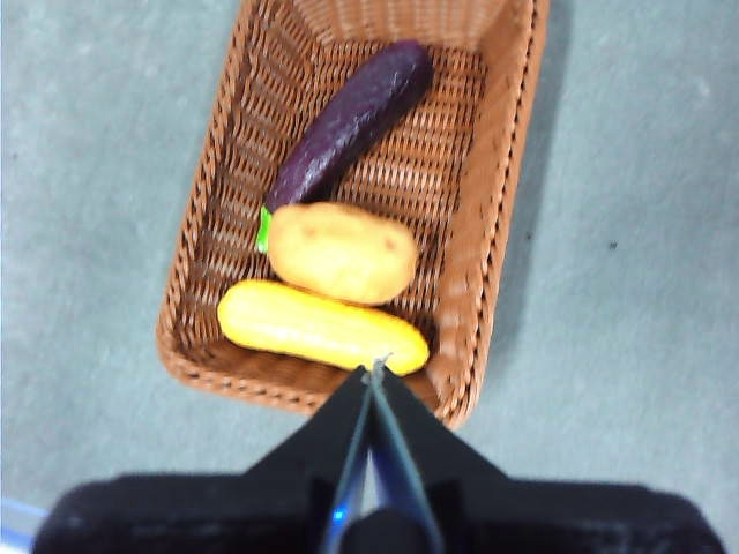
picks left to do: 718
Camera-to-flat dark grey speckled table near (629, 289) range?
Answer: 33.7 cm.
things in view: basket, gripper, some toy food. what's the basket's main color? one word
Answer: Brown
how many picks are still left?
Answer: There are 718 picks left.
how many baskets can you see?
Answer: There is one basket.
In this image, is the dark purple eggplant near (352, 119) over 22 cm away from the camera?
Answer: Yes.
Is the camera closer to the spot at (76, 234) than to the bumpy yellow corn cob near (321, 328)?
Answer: No.
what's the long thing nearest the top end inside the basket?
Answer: a dark purple eggplant
